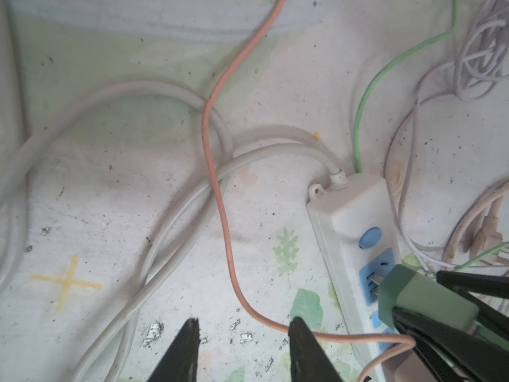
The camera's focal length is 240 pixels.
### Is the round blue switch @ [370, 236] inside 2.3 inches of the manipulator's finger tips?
No.

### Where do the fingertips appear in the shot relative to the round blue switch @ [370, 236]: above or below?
Below.

